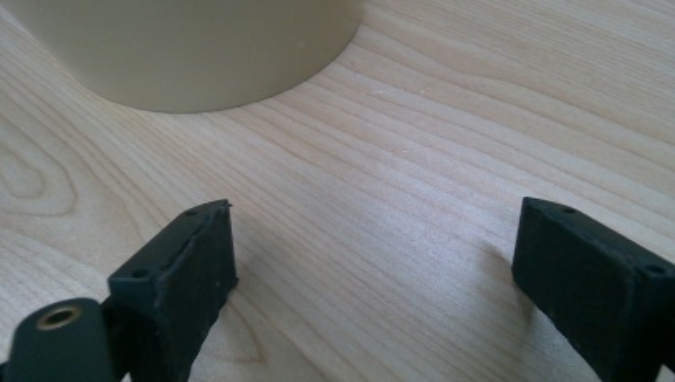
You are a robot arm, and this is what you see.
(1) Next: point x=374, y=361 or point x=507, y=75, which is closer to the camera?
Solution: point x=374, y=361
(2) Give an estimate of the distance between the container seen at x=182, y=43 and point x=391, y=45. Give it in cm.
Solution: 8.2 cm
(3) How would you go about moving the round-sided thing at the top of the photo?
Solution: Grip it gently and keep it upright.
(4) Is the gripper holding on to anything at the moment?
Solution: No, its two dark fingers are open with nothing between them.
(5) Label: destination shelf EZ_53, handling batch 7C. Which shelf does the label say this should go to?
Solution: Shelf EZ_53
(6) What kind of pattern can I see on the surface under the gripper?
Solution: It has a pale wood grain with fine, curving lines.
